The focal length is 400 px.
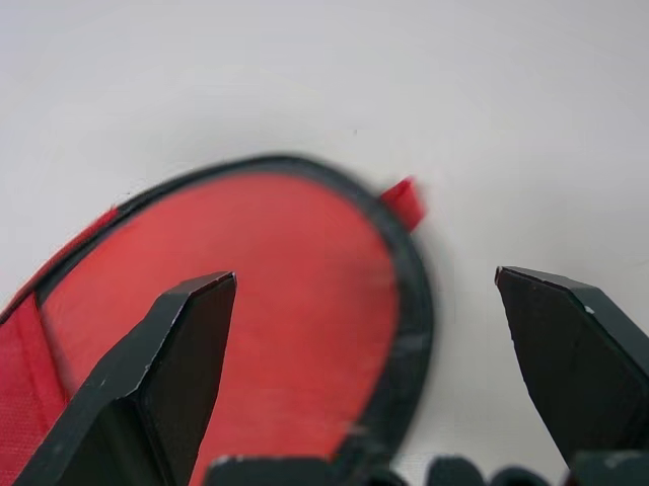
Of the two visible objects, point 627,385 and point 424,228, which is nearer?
point 627,385

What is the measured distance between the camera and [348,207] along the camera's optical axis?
0.175 meters

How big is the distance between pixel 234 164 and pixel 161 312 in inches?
5.84

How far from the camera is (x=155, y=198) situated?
210mm

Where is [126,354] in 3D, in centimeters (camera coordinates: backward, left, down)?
(-6.3, 3.1, 1.8)

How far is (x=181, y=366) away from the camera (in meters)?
0.068

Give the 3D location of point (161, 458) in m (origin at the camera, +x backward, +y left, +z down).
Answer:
(-0.062, 0.025, 0.034)

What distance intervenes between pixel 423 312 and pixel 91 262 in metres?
0.163

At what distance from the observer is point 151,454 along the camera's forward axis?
0.061m

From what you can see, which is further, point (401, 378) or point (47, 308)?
point (47, 308)

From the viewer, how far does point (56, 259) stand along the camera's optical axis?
0.203m

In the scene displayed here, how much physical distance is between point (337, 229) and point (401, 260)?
0.029 m

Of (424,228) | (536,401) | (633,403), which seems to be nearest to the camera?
(633,403)

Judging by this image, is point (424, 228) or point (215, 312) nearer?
point (215, 312)

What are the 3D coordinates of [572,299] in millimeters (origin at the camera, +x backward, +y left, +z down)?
(-73, -46, 11)

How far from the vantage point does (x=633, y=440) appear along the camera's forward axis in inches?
2.43

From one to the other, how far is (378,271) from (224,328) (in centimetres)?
7.7

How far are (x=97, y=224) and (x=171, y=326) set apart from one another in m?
0.172

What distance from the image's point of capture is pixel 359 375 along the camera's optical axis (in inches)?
5.13

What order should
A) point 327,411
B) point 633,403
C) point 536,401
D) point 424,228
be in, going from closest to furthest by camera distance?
point 633,403 < point 536,401 < point 327,411 < point 424,228

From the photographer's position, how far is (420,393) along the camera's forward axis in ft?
0.442

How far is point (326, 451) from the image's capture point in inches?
4.67
